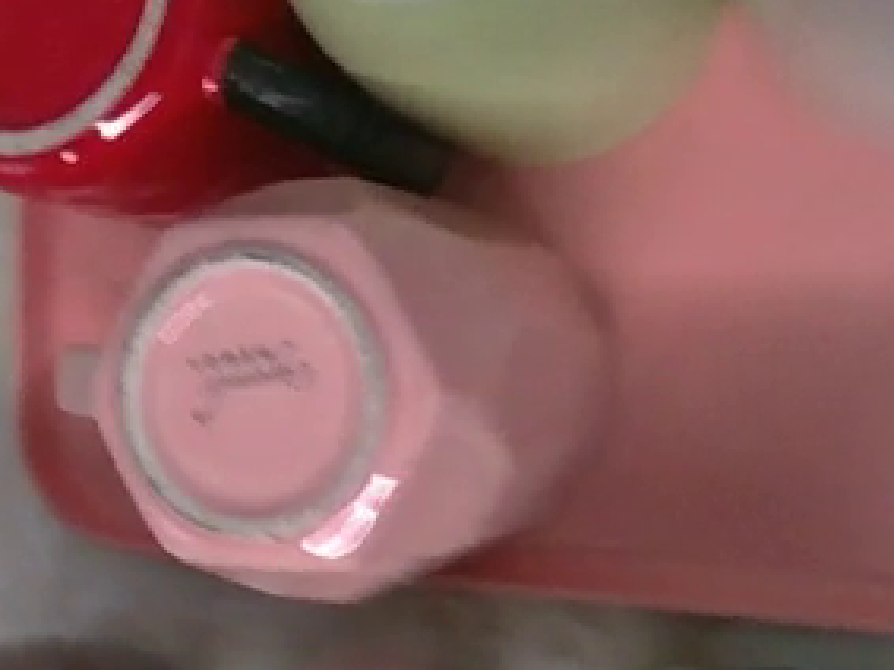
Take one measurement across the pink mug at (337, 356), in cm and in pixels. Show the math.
Actual size ≈ 7.1 cm
Endpoints: (265, 191), (431, 571)
Size in the image = √((431 − 265)² + (571 − 191)²) = 415 px
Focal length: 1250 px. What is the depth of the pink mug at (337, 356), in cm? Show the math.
Distance from the camera = focal length × actual size / size in the image = 1250 × 7.1 / 415 = 21.4 cm
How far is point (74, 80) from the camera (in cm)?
24.1
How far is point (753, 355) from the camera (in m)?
0.276
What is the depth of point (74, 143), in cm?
24.2
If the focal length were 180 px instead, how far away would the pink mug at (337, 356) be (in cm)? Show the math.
Distance from the camera = focal length × actual size / size in the image = 180 × 7.1 / 415 = 3.1 cm
